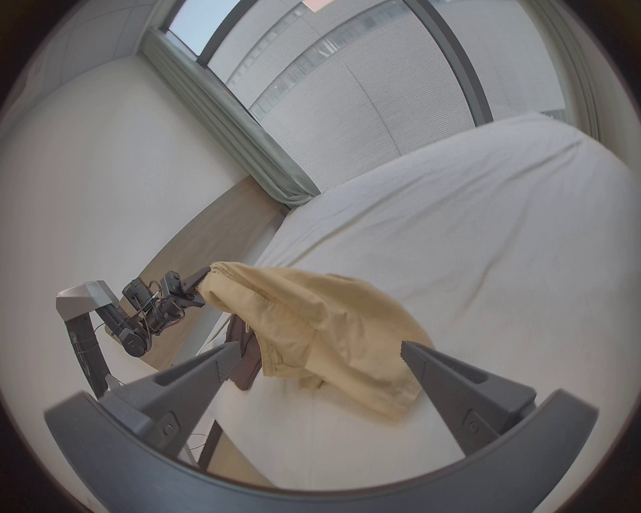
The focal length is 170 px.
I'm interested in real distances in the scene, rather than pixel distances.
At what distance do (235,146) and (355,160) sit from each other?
0.926 m

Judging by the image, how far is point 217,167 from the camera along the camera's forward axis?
112.7 centimetres

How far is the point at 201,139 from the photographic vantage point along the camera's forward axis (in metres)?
1.048

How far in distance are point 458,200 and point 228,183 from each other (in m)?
1.397

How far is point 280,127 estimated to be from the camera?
1.110 metres

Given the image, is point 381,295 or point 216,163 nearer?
point 381,295

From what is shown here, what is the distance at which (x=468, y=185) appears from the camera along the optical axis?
1.323ft

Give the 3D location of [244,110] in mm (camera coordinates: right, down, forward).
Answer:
(-569, -1108, 995)

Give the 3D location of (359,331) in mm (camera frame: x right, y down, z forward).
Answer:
(63, 121, 263)

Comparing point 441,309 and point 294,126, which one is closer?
point 441,309

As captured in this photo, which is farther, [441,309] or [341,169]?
[341,169]

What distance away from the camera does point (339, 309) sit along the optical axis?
282 mm

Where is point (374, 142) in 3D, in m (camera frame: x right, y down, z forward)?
(0.374, -0.793, 1.039)

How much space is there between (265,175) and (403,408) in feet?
4.772

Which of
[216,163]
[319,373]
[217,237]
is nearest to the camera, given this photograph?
[319,373]

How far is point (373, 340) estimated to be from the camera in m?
0.250

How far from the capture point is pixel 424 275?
1.096ft

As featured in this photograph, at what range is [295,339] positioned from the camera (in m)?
0.285

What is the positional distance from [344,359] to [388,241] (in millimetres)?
349

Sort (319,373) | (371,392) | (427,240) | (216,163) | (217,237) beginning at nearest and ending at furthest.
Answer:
(371,392) < (319,373) < (427,240) < (217,237) < (216,163)

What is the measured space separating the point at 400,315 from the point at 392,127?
4.011 feet

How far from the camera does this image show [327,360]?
268mm

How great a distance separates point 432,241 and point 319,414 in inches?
17.74
